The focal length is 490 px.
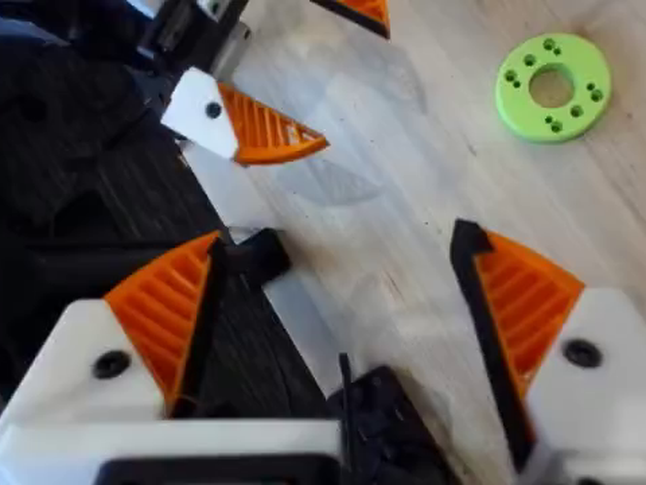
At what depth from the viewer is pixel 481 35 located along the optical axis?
1.445ft

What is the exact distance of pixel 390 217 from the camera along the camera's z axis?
0.455 meters

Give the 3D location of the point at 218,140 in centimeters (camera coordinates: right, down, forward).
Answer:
(-6.3, -6.1, 29.6)

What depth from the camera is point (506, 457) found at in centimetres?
42.0

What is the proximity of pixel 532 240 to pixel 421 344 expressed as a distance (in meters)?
0.132

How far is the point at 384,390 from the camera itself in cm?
43.8

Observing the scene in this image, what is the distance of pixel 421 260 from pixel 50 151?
1.666 metres

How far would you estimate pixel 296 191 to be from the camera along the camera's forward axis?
480mm

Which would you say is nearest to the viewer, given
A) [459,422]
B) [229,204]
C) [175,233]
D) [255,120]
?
[255,120]

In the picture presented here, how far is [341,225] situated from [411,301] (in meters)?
0.095

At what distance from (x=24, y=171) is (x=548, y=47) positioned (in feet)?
5.931

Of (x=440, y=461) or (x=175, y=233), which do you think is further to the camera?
(x=175, y=233)

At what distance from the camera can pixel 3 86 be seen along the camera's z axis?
177.3 centimetres

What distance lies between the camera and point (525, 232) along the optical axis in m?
0.424

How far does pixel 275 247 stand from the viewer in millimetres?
469

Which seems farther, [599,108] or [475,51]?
[475,51]

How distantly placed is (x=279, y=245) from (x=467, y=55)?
0.247 meters

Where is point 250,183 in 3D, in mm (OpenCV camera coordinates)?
(-72, -59, 492)

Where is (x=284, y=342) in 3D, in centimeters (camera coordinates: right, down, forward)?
(-10.8, 28.3, 139.6)

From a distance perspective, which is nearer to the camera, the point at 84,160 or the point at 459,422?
the point at 459,422

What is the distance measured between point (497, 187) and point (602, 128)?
98mm

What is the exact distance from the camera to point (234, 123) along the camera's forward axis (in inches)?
11.66

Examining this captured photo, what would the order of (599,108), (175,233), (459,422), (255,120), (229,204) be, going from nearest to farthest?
(255,120) → (599,108) → (459,422) → (229,204) → (175,233)
